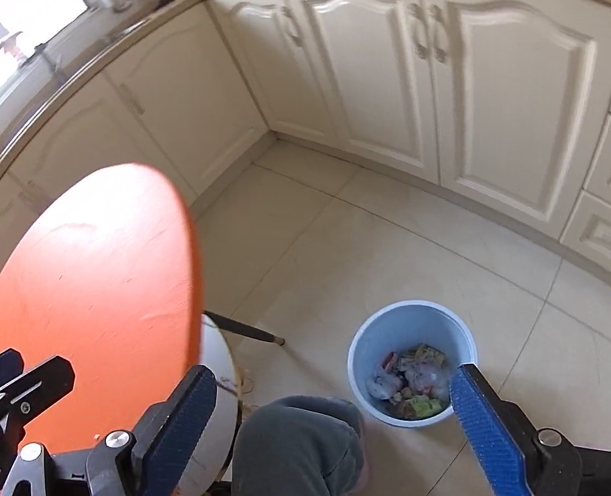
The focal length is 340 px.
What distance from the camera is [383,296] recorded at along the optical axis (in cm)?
92.6

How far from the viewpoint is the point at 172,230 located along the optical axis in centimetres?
28.2

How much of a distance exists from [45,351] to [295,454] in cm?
30.3

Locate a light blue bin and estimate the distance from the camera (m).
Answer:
[396, 324], 0.677 m

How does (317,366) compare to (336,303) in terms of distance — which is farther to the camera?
(336,303)

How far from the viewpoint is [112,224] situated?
1.070 ft

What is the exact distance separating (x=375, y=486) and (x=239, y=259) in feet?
2.75

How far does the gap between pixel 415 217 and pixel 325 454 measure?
2.674 ft

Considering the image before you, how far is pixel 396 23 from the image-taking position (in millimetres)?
612

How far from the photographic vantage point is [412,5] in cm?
54.2

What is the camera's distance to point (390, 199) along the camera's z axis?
110.1 cm

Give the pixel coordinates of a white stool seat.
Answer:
(220, 411)

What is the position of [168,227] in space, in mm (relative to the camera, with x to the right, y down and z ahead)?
(-122, -19, 286)

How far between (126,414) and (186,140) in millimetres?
1140

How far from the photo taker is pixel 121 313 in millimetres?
249

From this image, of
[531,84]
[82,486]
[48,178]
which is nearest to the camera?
[82,486]

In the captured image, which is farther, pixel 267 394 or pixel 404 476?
pixel 267 394

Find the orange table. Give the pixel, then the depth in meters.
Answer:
(90, 299), 0.275 meters

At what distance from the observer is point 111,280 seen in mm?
277

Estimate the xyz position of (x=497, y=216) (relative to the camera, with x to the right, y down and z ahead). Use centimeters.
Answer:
(56.8, -10.5, 89.8)
